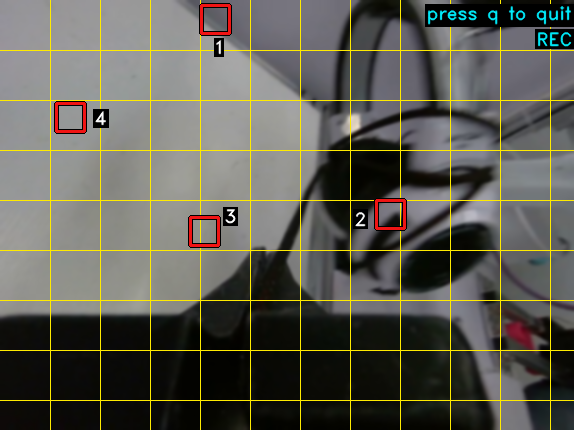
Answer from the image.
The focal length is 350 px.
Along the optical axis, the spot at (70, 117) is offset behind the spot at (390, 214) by one hundred twenty-five millimetres.
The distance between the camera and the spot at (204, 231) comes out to four hundred five millimetres.
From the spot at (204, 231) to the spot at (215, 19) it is four hundred sixteen millimetres.
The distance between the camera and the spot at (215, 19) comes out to six hundred eight millimetres.
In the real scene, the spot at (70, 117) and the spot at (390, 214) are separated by three hundred twenty-eight millimetres, point to point.
